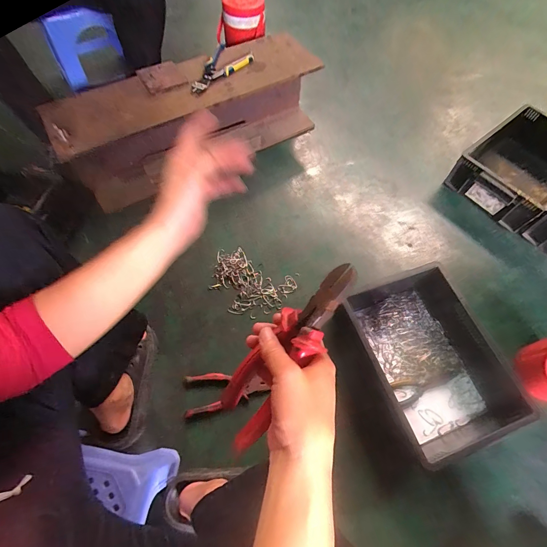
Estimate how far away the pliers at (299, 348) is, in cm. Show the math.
Edge pixels: (356, 276), (233, 442)
Physical size parallel to the image plane ≈ 18.6 cm
Apparent size = √((356 - 233)² + (442 - 276)²) = 207 px
Focal length ≈ 310 px
Distance = focal length × physical size / apparent size = 310 × 18.6 / 207 = 27.9 cm
